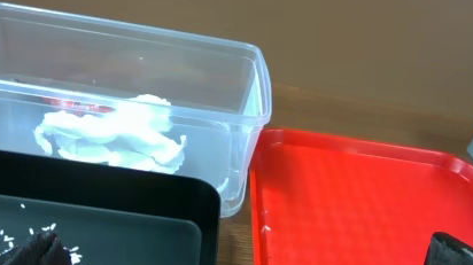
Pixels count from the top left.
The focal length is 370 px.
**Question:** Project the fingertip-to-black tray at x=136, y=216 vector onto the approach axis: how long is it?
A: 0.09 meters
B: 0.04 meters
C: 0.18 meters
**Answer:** C

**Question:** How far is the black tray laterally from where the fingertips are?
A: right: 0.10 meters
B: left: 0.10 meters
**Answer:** B

